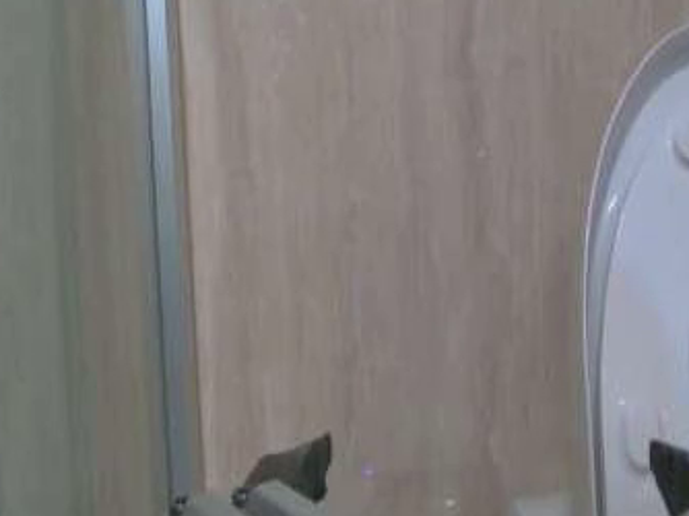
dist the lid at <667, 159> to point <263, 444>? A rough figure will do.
around 497 millimetres

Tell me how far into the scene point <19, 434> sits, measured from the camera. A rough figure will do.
around 485 millimetres

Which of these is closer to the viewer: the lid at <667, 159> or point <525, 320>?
the lid at <667, 159>

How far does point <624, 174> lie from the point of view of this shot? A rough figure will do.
around 541 millimetres

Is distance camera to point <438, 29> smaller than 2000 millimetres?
yes

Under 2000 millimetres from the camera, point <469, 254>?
yes

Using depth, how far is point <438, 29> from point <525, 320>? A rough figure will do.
around 283 millimetres

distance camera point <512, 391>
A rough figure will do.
around 787 millimetres

